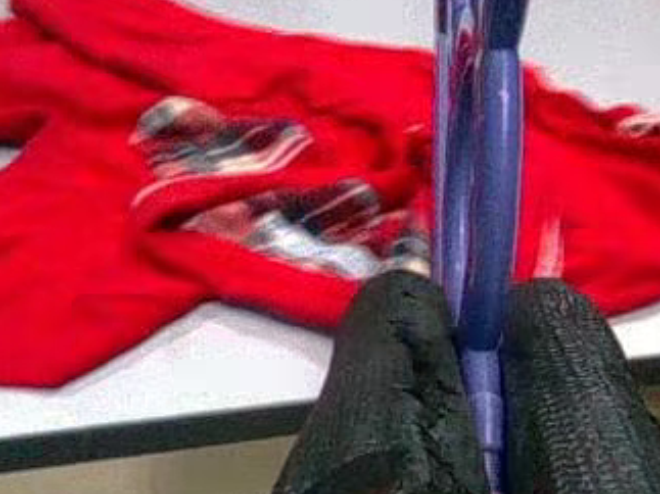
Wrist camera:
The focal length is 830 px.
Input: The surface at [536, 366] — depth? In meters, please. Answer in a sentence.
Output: Looking through the camera, the surface at [536, 366] is about 0.076 meters away.
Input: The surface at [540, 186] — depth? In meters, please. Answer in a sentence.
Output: Looking through the camera, the surface at [540, 186] is about 0.402 meters away.
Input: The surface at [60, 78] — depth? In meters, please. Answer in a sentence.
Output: Looking through the camera, the surface at [60, 78] is about 0.507 meters away.
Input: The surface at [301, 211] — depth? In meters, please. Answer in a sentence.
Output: Looking through the camera, the surface at [301, 211] is about 0.372 meters away.
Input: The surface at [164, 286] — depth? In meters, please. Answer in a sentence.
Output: Looking through the camera, the surface at [164, 286] is about 0.344 meters away.
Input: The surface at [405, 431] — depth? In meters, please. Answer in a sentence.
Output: Looking through the camera, the surface at [405, 431] is about 0.064 meters away.
